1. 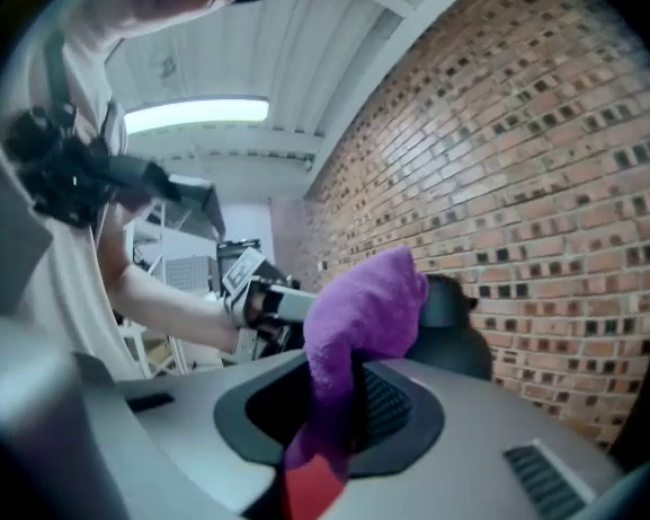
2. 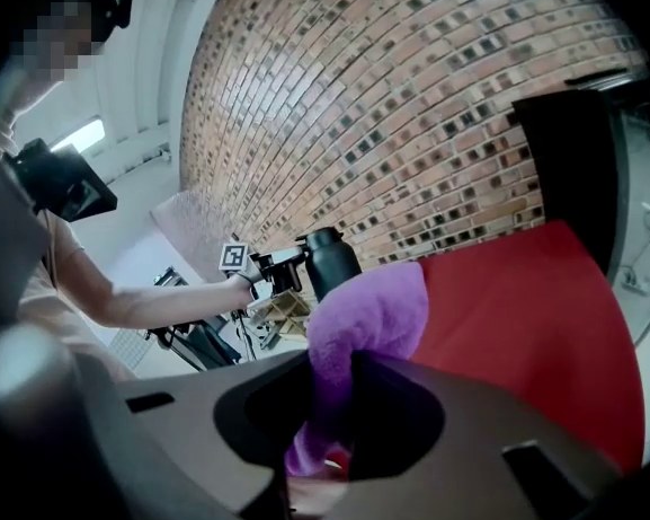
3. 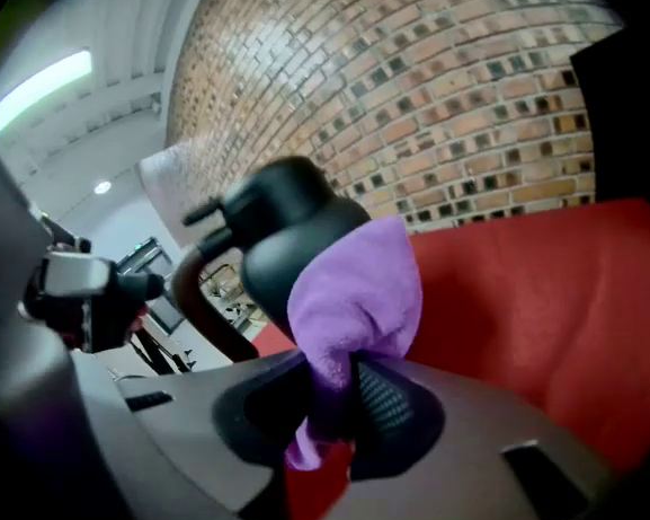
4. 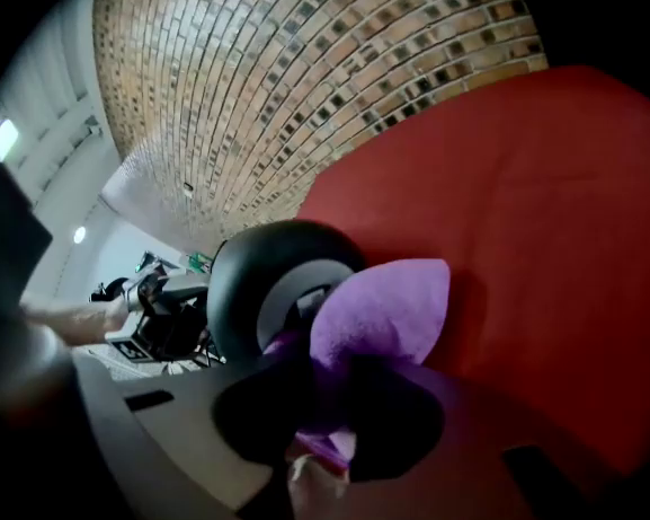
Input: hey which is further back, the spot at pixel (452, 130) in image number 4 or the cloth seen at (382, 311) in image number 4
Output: The spot at pixel (452, 130) in image number 4 is deeper.
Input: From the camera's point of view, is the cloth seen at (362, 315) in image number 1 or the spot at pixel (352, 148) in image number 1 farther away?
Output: The spot at pixel (352, 148) in image number 1 is further away.
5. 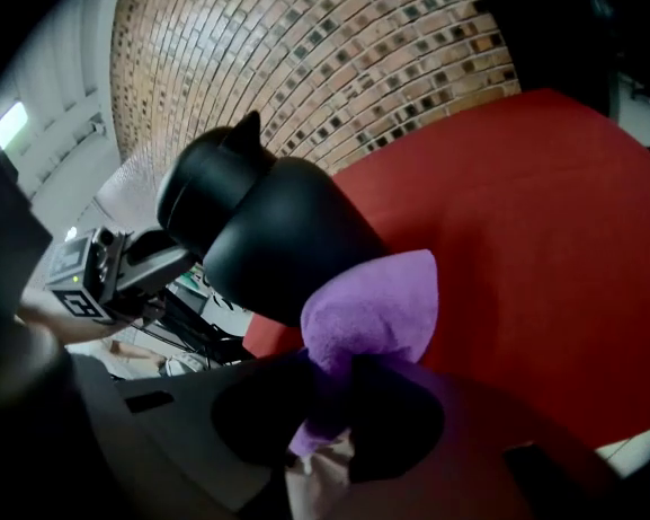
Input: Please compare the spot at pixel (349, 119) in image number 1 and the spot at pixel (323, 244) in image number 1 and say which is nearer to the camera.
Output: The spot at pixel (349, 119) in image number 1 is closest.
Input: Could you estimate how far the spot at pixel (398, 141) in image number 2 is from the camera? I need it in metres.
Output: Maybe 0.52 m.
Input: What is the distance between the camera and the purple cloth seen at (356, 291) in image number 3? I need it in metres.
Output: Roughly 0.10 m from the viewpoint.
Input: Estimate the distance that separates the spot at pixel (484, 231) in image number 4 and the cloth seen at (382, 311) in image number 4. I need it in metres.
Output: Best guess: 0.12 m.
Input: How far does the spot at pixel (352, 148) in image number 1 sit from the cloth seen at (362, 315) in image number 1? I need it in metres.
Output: Best guess: 1.43 m.
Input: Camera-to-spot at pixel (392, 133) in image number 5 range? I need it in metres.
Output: It's about 0.57 m away.
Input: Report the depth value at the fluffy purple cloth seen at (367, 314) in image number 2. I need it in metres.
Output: I'd estimate 0.09 m.
